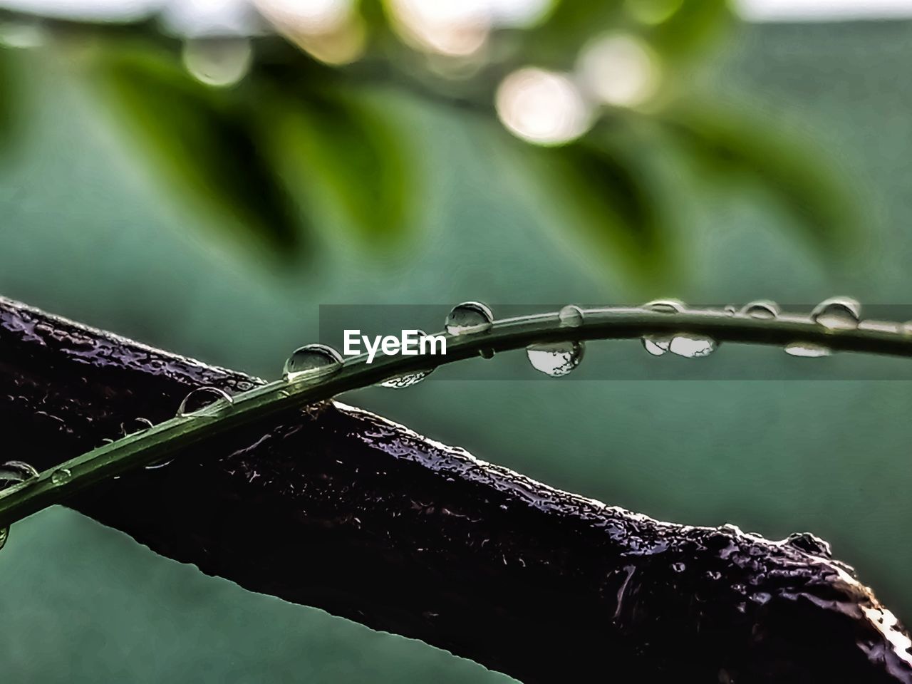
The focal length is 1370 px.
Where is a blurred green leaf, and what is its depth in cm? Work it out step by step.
Position in the image: (204, 149)
Endpoints: (114, 54), (298, 251)
Apparent size = sqrt((298 - 114)^2 + (251 - 54)^2) = 270 px
Actual size: about 2.2 cm
Distance from the camera = focal length * actual size / apparent size = 1370 * 2.2 / 270 = 11.2 cm
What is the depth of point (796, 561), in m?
0.119
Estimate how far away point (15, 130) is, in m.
0.115
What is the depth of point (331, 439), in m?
0.124
